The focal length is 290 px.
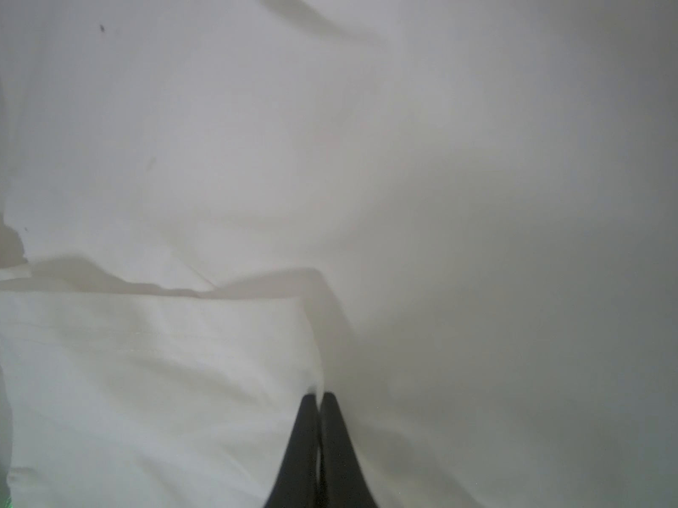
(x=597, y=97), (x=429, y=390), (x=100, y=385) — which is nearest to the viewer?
(x=597, y=97)

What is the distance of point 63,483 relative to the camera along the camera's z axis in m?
0.16

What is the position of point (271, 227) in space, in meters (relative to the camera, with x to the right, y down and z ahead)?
(-0.025, -0.009, 0.100)

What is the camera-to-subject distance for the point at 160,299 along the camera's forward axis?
0.11 metres

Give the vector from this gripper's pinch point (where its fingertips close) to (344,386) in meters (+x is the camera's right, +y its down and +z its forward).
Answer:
(0.009, -0.003, 0.012)

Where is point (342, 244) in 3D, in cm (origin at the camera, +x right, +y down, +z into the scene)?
(0.1, -0.3, 9.7)

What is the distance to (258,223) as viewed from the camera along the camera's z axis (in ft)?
0.33

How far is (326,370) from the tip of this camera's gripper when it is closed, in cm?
1.5

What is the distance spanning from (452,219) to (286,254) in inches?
2.17

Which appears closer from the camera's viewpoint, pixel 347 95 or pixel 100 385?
pixel 347 95

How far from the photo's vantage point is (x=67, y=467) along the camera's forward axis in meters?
0.16

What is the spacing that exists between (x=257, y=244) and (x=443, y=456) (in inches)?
3.74

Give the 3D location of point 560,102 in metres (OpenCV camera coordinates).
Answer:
(0.059, -0.038, 0.081)

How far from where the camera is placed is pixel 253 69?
9.4cm

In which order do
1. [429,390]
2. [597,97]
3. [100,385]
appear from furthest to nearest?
1. [100,385]
2. [429,390]
3. [597,97]

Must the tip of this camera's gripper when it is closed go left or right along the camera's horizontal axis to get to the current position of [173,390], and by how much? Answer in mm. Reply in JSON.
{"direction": "left", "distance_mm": 65}

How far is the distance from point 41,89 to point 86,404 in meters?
0.15

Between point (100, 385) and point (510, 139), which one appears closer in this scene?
point (510, 139)

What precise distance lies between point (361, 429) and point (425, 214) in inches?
3.03

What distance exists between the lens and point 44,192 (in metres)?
0.14

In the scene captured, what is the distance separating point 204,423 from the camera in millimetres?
118

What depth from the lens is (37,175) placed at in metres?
0.14

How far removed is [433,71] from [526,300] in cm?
6.8

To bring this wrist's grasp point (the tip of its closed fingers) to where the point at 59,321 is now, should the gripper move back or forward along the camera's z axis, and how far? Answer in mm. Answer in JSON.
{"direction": "forward", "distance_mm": 43}

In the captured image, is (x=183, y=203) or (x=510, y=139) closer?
(x=510, y=139)

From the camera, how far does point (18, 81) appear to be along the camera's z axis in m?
0.14

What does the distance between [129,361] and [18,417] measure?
13.2 centimetres
